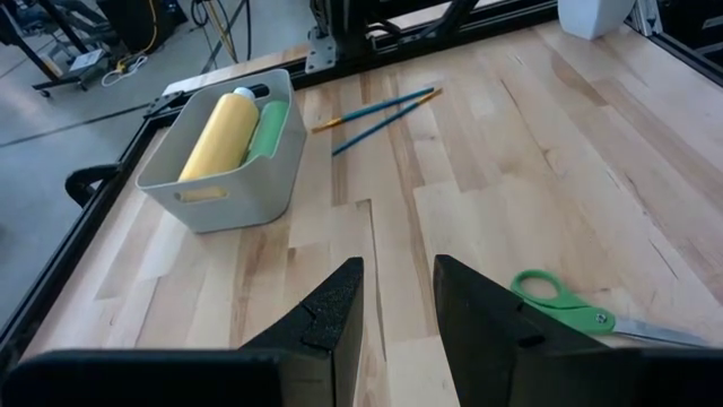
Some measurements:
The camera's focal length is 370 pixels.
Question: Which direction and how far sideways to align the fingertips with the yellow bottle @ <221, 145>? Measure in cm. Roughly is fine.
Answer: 16 to the left

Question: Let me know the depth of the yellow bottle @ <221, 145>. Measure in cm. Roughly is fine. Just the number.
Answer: 39

